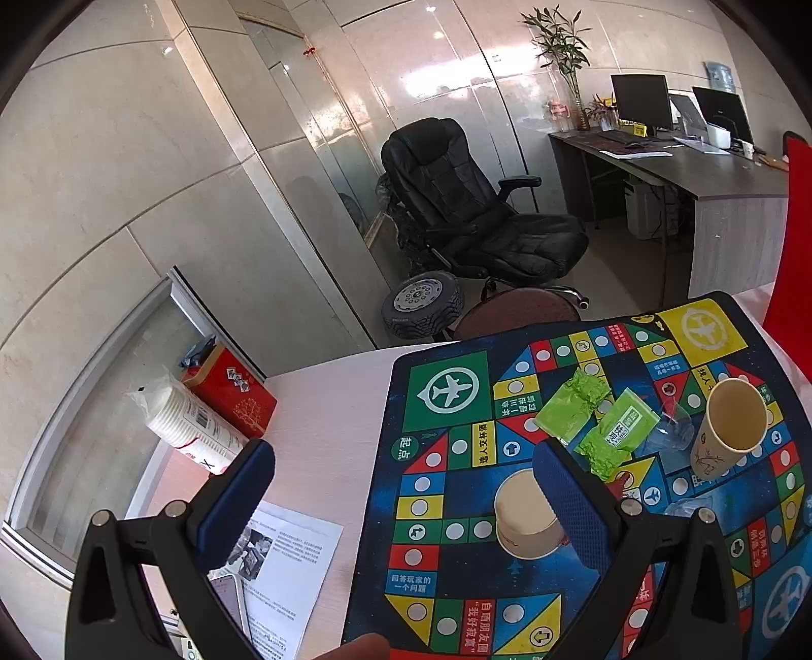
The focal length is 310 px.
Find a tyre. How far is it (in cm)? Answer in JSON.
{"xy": [427, 303], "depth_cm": 111.1}
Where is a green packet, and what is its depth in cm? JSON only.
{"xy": [630, 420], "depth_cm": 25.9}
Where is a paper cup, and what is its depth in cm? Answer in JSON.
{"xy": [528, 528], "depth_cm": 18.6}
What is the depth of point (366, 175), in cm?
203.9
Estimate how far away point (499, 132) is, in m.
1.693
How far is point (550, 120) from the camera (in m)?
1.522
